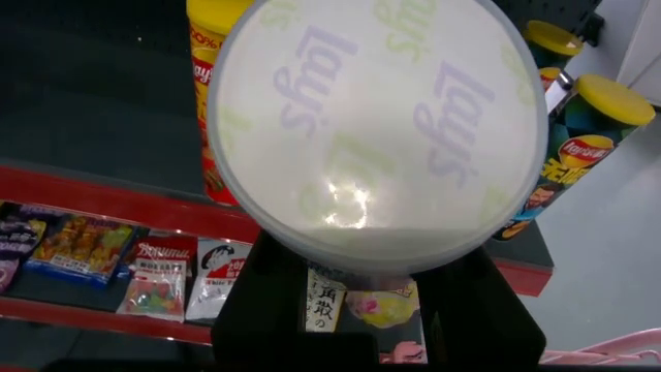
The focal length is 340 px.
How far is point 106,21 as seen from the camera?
55.1cm

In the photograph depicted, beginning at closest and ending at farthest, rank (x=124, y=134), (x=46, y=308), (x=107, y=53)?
(x=124, y=134), (x=107, y=53), (x=46, y=308)

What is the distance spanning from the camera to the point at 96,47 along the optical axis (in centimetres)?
55.4

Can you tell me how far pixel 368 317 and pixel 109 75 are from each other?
2.187 ft

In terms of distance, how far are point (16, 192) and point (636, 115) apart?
2.033 feet

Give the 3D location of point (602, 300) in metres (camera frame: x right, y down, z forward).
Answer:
(1.301, 0.541, 1.616)

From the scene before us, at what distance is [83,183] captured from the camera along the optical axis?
14.72 inches

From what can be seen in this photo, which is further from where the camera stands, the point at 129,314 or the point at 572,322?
the point at 572,322

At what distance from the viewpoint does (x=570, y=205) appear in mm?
1962

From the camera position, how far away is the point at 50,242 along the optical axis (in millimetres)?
708

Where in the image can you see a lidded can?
(377, 124)

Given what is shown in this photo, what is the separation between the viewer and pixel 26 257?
697 millimetres

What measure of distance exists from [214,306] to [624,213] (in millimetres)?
2347

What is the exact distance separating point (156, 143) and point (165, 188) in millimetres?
82

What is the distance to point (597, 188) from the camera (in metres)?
2.069

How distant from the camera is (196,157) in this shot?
434mm

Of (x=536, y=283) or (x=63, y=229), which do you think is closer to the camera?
(x=536, y=283)

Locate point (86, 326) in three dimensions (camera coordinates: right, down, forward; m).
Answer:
(-0.487, 0.282, 0.688)
